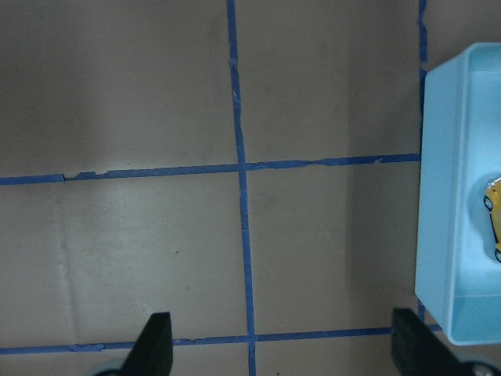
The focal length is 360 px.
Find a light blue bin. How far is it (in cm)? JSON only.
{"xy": [455, 107], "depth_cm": 38.2}
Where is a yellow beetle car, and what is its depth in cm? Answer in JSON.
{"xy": [489, 201], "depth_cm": 47.3}
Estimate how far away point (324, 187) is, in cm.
47.5
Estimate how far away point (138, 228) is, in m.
0.482
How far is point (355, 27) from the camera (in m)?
0.446
